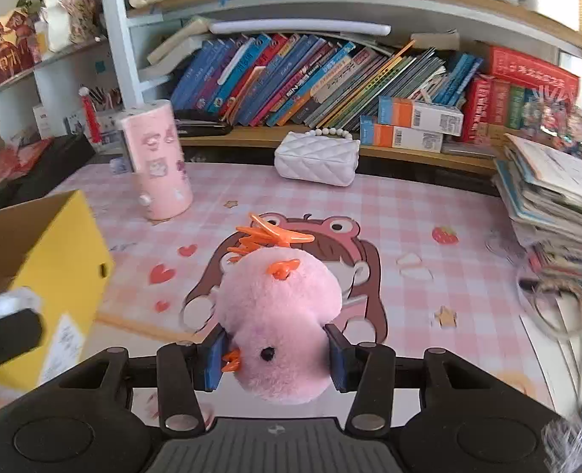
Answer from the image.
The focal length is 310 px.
Report the depth value at the spot at (232,198). Measure in cm.
About 46.9 centimetres
how far away is the spot at (311,409) from the camera in this shot
Measure in cm.
About 22.2 centimetres
Now find how far the spot at (402,102) is from the spot at (311,409). Measure in cm.
About 46.5 centimetres
Need the farther of the spot at (100,299) and the spot at (504,60) from the camera.
The spot at (504,60)
Give me the range from the camera to the spot at (402,102). Measure in cm.
About 46.7 centimetres
The spot at (294,345) closer than 26 centimetres to the lens? Return a boolean.
True
